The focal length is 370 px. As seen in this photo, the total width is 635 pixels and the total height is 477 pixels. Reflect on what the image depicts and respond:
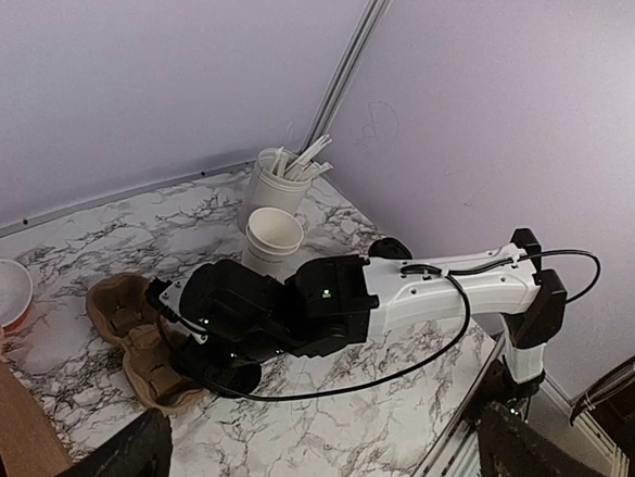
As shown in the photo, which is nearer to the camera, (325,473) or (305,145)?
(325,473)

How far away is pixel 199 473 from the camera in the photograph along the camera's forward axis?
379 mm

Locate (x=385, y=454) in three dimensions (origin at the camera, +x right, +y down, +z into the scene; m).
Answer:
(0.103, 0.328, 0.485)

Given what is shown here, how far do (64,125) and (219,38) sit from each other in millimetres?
313

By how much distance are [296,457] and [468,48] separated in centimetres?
83.1

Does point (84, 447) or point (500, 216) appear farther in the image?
point (500, 216)

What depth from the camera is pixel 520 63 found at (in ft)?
2.024

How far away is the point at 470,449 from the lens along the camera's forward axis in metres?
0.538

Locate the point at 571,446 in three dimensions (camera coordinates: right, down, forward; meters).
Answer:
(0.582, 0.475, 0.607)

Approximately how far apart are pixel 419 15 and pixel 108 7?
656 mm

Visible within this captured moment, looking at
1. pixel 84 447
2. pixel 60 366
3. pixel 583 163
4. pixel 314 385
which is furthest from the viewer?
pixel 583 163

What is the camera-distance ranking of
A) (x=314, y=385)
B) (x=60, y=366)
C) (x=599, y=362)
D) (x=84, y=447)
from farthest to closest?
(x=599, y=362) > (x=314, y=385) > (x=60, y=366) > (x=84, y=447)

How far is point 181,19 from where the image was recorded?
0.504 meters

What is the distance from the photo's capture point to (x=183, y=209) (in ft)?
2.280

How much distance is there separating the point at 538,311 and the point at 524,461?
1.069ft

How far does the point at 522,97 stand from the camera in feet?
2.094

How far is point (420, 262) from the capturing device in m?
0.348

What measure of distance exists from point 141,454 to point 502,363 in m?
0.803

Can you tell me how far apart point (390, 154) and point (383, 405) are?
23.54 inches

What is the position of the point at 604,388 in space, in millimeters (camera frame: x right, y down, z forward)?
(672, 350, 628)

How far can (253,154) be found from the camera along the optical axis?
0.911m

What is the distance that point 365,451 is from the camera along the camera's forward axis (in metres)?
0.480

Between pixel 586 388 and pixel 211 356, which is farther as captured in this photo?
pixel 586 388
